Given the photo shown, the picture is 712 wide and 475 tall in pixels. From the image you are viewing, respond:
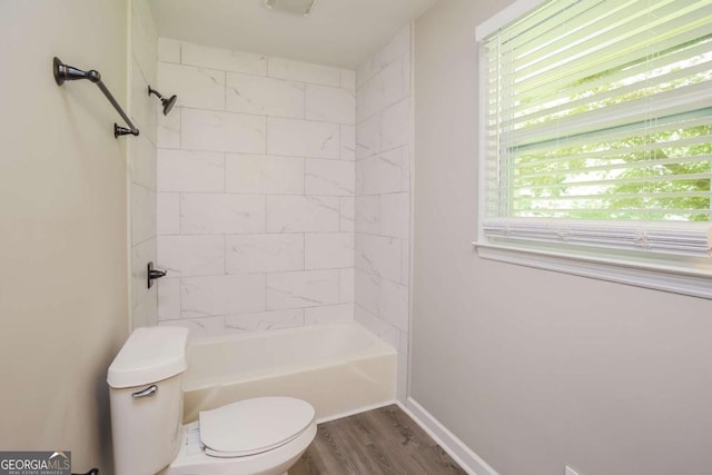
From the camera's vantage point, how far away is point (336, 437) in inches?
79.4

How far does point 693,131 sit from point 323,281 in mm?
2385

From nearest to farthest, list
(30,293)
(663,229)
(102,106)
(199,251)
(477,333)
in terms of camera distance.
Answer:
(30,293)
(663,229)
(102,106)
(477,333)
(199,251)

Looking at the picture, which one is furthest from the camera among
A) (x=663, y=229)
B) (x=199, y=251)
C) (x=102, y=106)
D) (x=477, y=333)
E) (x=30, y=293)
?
(x=199, y=251)

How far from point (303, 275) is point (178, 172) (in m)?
1.18

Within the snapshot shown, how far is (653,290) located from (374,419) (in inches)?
66.6

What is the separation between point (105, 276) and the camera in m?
1.30

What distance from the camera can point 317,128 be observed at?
2836 mm

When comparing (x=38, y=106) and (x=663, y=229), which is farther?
(x=663, y=229)

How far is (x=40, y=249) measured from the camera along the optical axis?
2.74ft

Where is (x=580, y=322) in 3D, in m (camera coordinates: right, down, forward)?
(0.79, 0.30, 1.24)

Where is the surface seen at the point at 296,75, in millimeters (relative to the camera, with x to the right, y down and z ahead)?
(-465, -1269, 2754)

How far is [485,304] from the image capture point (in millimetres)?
1667

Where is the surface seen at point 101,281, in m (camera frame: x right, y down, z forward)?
(-0.91, 0.16, 1.26)

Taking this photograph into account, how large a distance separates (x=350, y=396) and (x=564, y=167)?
178 cm

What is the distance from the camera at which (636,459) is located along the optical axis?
109cm

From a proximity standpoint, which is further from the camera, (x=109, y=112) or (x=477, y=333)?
(x=477, y=333)

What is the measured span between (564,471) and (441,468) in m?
0.64

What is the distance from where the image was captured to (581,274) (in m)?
1.23

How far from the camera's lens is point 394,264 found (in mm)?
2424

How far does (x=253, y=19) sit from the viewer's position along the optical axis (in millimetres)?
2150

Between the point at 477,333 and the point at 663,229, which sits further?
the point at 477,333

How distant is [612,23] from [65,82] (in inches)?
64.9
